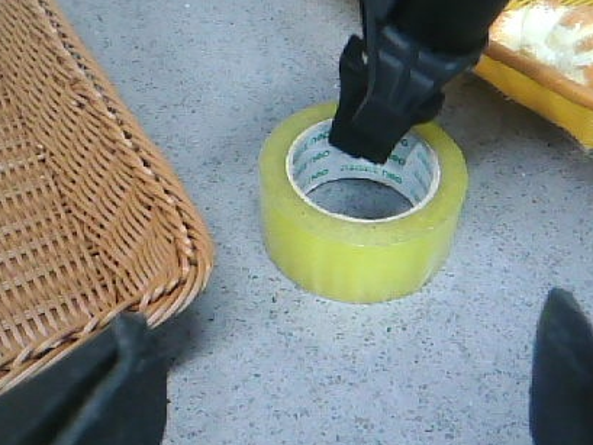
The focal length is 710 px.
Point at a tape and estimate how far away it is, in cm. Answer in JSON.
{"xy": [339, 257], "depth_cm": 34.7}
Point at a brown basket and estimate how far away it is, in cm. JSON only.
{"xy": [50, 222], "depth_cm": 37.8}
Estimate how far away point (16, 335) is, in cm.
32.9
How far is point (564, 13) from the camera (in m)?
0.468
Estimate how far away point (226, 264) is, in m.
0.383
